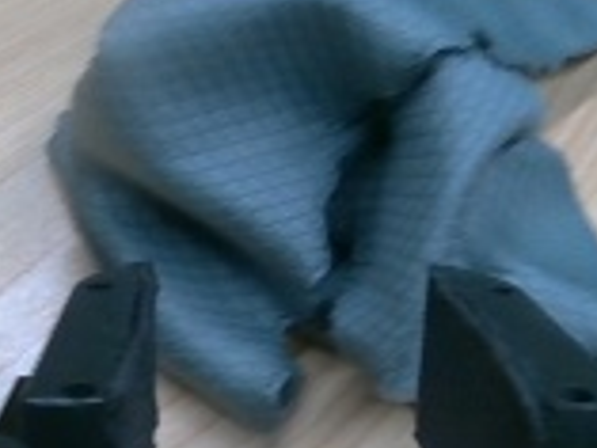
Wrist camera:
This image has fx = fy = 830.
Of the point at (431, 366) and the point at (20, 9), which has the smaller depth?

the point at (431, 366)

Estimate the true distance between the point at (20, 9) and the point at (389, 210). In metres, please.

0.10 m

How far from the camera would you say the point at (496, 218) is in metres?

0.14 m

